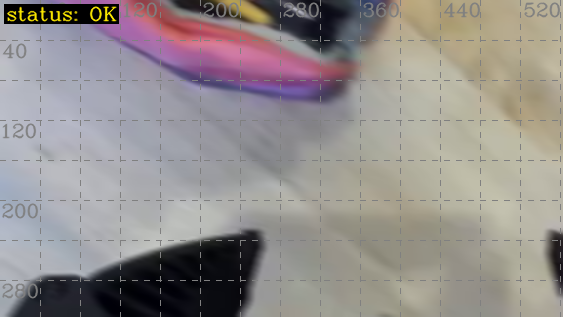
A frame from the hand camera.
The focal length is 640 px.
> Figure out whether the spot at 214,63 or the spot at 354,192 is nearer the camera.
The spot at 214,63
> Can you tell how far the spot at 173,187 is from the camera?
0.414 m
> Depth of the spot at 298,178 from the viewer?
0.419 m
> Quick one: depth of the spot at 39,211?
0.409 m
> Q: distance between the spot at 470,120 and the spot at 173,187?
0.199 m
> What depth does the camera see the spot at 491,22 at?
0.433 m
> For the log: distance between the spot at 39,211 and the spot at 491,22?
0.312 m
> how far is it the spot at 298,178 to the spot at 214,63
0.103 m
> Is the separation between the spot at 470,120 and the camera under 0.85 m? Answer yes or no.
Yes
